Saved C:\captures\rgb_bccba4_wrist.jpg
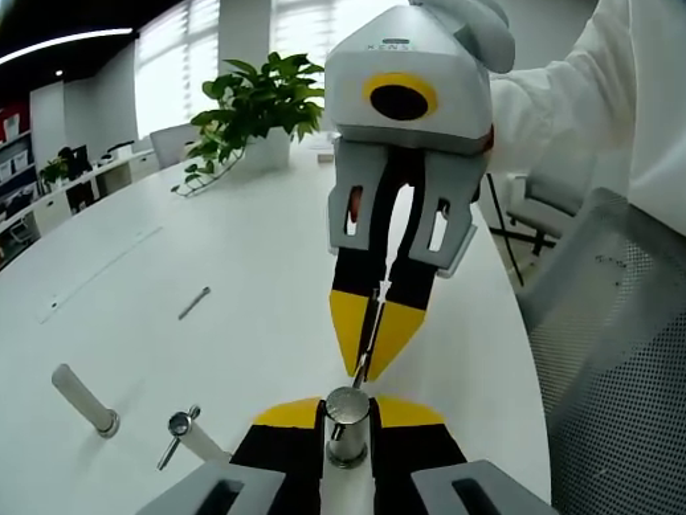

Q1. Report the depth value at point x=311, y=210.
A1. 48.2 cm

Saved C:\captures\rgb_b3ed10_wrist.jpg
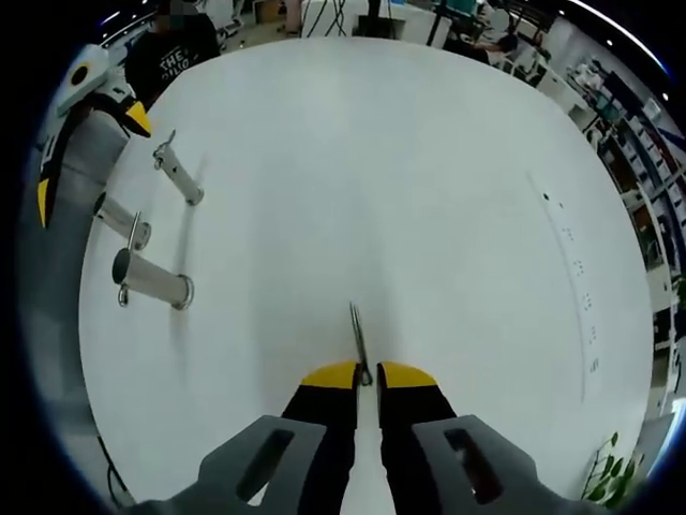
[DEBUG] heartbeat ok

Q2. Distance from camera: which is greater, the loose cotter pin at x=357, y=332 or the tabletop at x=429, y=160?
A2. The tabletop

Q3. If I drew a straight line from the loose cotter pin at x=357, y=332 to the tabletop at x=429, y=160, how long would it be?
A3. 15.8 cm

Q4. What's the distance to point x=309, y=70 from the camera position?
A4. 23.7 cm

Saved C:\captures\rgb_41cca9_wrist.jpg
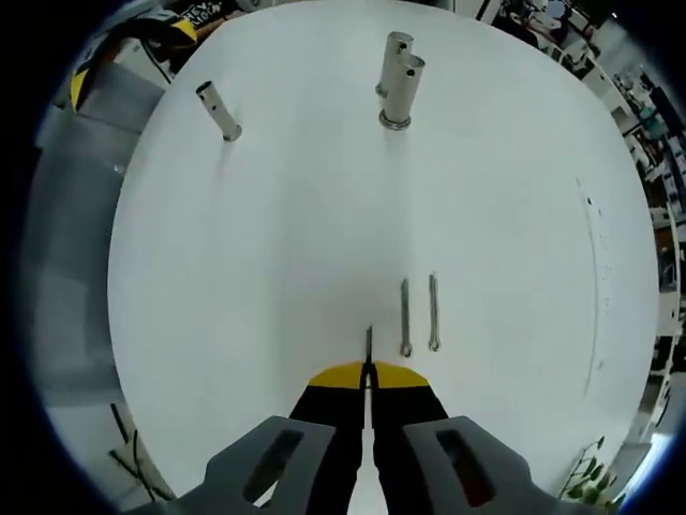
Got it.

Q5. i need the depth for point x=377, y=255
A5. 14.8 cm

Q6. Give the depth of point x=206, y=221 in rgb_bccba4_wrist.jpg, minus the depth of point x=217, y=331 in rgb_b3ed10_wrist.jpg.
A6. 32.8 cm

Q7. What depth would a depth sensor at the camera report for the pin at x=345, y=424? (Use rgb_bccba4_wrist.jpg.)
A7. 10.3 cm

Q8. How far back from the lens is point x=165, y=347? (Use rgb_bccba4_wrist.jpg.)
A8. 20.8 cm

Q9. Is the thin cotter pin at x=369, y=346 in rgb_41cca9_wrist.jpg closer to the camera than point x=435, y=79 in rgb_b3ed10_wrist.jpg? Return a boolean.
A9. True

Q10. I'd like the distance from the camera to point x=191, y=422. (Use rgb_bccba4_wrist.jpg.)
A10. 9.7 cm

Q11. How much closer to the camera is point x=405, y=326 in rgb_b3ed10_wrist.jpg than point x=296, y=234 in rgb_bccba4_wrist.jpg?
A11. 26.5 cm

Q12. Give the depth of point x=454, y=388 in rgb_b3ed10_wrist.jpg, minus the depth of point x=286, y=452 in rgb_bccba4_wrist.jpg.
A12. 6.0 cm

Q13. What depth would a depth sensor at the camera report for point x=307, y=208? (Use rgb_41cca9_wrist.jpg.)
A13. 15.0 cm

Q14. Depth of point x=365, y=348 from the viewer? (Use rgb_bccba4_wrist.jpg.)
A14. 14.2 cm

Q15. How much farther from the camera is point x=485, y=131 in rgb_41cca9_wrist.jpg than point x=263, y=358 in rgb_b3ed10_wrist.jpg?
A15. 4.4 cm

